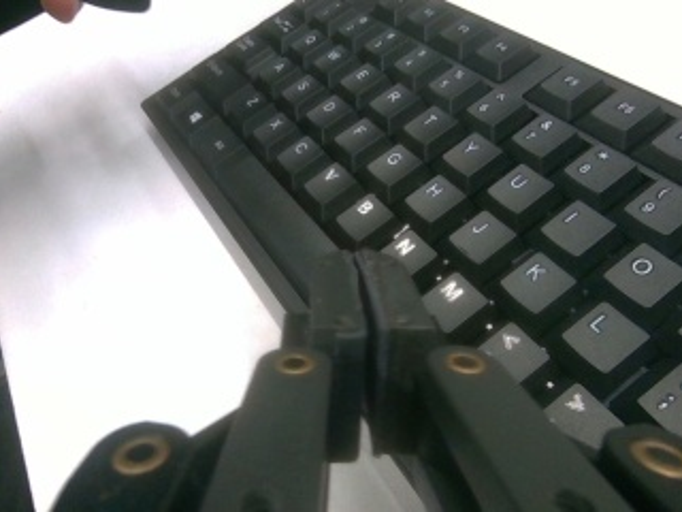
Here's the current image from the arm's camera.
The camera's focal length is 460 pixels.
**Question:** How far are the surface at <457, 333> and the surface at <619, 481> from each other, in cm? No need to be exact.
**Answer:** approximately 6 centimeters

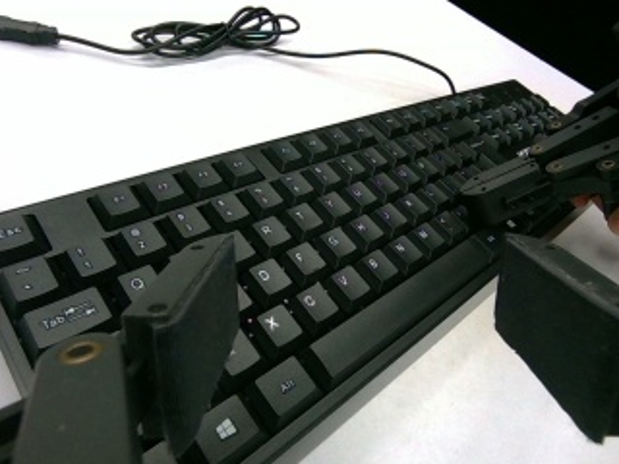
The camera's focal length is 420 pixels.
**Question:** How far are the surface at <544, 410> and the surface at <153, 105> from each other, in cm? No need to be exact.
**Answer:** approximately 26 centimeters

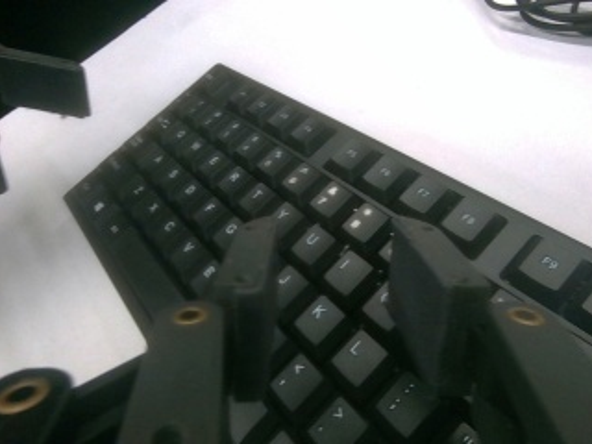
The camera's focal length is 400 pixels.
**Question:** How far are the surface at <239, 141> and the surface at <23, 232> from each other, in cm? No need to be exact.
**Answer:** approximately 16 centimeters

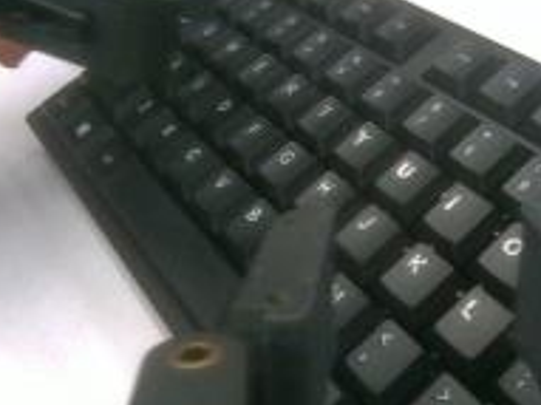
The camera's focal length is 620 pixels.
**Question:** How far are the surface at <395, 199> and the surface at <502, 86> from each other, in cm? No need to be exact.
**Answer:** approximately 5 centimeters

